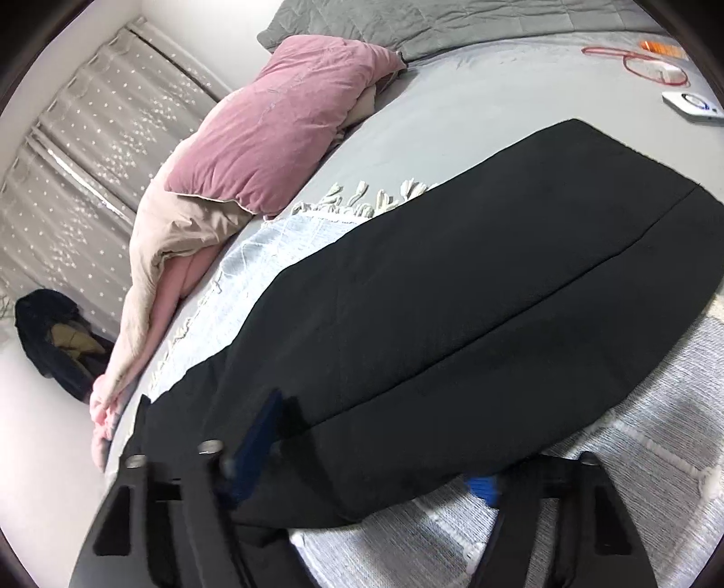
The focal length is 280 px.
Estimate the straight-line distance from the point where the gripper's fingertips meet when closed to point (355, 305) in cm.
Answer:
4.4

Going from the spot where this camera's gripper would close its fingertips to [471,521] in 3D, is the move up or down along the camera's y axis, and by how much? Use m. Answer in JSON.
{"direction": "down", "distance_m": 0.043}

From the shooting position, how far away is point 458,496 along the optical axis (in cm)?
9.1

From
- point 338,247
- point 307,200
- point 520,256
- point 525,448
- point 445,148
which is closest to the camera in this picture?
point 525,448

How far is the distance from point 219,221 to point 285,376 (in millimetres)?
572

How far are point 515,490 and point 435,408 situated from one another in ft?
0.138

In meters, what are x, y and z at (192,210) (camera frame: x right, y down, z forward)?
(-0.404, -0.254, 0.540)

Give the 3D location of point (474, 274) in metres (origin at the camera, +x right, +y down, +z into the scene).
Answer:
(0.046, -0.018, 0.108)

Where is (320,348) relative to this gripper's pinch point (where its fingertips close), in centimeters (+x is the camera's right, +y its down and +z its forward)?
(-2.2, -2.1, 1.0)

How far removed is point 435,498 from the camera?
0.316 feet

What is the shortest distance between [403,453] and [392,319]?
0.185 ft

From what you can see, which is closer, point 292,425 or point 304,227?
point 292,425

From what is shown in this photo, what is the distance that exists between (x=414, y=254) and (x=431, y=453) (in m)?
0.091

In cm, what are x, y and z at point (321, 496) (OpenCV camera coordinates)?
(-1.9, 8.1, 10.6)

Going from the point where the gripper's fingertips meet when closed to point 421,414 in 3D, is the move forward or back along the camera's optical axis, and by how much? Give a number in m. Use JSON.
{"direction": "back", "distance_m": 0.034}

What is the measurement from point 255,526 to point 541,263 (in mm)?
199

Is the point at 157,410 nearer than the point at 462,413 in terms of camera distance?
No

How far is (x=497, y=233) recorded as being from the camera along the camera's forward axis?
0.361ft

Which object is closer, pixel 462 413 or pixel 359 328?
pixel 462 413

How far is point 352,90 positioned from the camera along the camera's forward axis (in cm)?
46.7

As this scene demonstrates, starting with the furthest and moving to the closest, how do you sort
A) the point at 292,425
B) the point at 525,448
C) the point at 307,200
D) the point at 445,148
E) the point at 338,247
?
the point at 307,200 → the point at 445,148 → the point at 338,247 → the point at 292,425 → the point at 525,448

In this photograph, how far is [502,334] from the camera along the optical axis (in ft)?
0.306

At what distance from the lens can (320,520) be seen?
0.354 ft

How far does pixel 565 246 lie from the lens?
88mm

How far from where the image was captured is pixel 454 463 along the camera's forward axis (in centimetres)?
8.3

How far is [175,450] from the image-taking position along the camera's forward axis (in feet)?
0.677

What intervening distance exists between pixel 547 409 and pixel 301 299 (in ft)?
0.489
